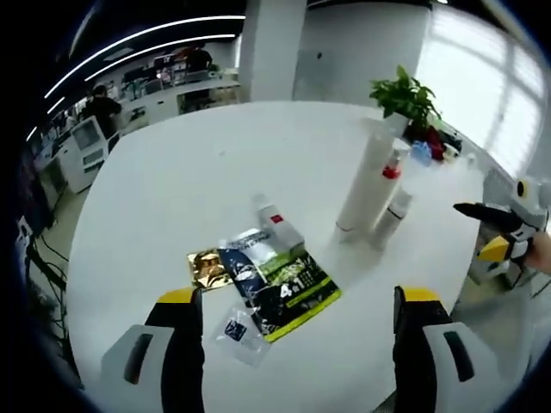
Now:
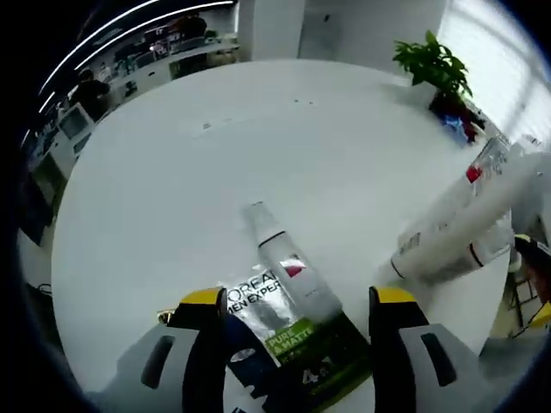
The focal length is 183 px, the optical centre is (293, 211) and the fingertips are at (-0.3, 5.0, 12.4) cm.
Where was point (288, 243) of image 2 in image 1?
[275, 210]
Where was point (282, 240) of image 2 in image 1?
[271, 209]
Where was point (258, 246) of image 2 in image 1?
[258, 213]
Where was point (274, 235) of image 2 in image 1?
[267, 206]
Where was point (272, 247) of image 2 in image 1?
[266, 212]
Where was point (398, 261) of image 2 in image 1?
[342, 220]
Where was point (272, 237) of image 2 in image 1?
[266, 207]
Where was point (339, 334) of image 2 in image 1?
[305, 263]
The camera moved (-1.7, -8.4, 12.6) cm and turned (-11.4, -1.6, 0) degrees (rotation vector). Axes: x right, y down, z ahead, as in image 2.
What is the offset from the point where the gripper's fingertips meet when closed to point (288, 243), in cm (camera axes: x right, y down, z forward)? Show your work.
In image 1: (275, 210)
Lens distortion: small
Without the rotation = (275, 210) rotated by (11.4, 1.6, 0) degrees = (280, 173)
Disparity in y = 173 - 243 = -70 px
Pixels from centre = 173 - 211 = -38 px
Depth = (focal length · move down - pixels from centre · move ahead) / disparity = (183 · (-8.4) - (-38) · 12.6) / (-70) = (-1537.2 - (-478.8)) / (-70) = -1058.4 / (-70) = 15.1 cm
Right of the camera = (x - centre x) · depth / focal length = (288 - 293) · 15.1 / 183 = -0.4 cm
Down from the camera = (y - centre y) · depth / focal length = (243 - 211) · 15.1 / 183 = 2.6 cm
From the fingertips = (right, down, depth) - fingertips = (-0.4, 2.6, 15.1) - (-0.3, 5.0, 12.4) = (-0.1, -2.4, 2.7) cm
Would the fingertips close on that exact spot? no
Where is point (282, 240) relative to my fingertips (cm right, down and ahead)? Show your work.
In image 1: (271, 209)
Lens distortion: small
Without the rotation = (271, 209) rotated by (11.4, 1.6, 0) degrees = (276, 172)
Disparity in y = 172 - 240 = -68 px
Pixels from centre = 172 - 211 = -39 px
Depth = (focal length · move down - pixels from centre · move ahead) / disparity = (183 · (-8.4) - (-39) · 12.6) / (-68) = (-1537.2 - (-491.4)) / (-68) = -1045.8 / (-68) = 15.4 cm
Right of the camera = (x - centre x) · depth / focal length = (282 - 293) · 15.4 / 183 = -0.9 cm
Down from the camera = (y - centre y) · depth / focal length = (240 - 211) · 15.4 / 183 = 2.4 cm
From the fingertips = (right, down, depth) - fingertips = (-0.9, 2.4, 15.4) - (-0.3, 5.0, 12.4) = (-0.6, -2.6, 3.0) cm
Would the fingertips close on that exact spot? no
